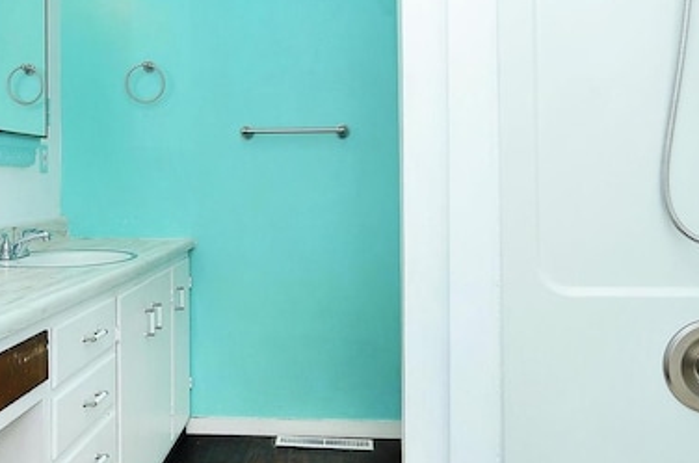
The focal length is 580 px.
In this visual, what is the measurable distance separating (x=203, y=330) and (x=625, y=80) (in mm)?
1874

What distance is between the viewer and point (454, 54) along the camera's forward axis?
3.06 ft

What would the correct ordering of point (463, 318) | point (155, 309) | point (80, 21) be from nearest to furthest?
point (463, 318), point (155, 309), point (80, 21)

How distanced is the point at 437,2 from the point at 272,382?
72.0 inches

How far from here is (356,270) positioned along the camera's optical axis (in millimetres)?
2355

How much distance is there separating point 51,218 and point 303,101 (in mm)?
1110

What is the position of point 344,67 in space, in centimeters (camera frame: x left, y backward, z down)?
(2, -229, -65)

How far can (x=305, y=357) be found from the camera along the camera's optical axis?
94.1 inches

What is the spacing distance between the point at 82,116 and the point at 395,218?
53.1 inches

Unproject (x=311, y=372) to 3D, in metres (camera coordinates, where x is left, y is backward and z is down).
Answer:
(0.16, -2.40, 0.57)

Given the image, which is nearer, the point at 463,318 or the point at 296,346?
the point at 463,318

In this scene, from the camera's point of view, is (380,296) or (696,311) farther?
(380,296)

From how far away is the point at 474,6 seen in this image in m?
0.93

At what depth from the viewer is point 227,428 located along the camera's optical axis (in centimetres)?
240

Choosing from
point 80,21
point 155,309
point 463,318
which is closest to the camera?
point 463,318

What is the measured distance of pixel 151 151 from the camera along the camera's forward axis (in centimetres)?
230

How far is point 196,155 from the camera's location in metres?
2.31

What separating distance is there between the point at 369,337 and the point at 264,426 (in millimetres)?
562

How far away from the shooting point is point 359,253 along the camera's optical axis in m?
2.35

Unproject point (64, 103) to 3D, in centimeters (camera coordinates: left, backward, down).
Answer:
(119, -227, -53)

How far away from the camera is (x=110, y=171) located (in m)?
2.30

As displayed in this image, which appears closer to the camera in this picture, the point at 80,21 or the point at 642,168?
the point at 642,168

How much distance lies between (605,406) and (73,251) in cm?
166
